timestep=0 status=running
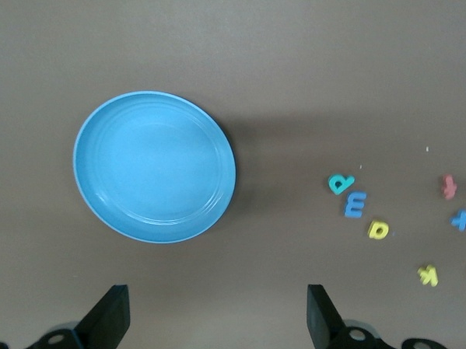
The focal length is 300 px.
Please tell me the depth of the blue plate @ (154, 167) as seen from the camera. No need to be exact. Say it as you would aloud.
three hundred ninety millimetres
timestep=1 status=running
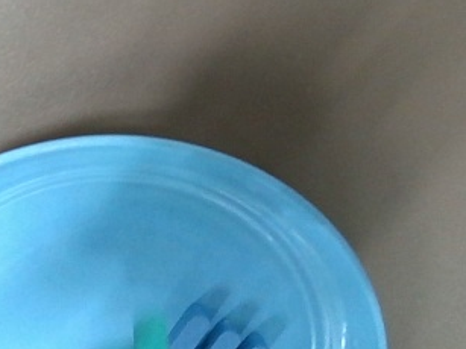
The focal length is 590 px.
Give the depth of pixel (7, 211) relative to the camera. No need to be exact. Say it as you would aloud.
one hundred ninety-two millimetres
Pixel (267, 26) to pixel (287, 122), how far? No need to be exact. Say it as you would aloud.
thirty-four millimetres
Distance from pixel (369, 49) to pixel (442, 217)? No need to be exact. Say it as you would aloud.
seventy-three millimetres
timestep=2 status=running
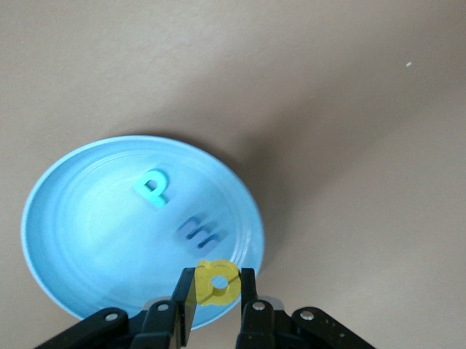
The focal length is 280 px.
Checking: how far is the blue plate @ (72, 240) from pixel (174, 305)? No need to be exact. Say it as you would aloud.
one hundred seventy-nine millimetres
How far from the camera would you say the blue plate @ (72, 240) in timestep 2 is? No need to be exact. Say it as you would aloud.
two hundred fifty-one millimetres
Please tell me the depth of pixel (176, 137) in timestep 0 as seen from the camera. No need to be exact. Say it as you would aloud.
three hundred seventy-seven millimetres
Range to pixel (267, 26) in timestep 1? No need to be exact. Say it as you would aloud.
one hundred ninety-seven millimetres
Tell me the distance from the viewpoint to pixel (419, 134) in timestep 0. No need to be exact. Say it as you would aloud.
three hundred eighty millimetres
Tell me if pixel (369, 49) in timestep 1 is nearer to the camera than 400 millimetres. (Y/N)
Y
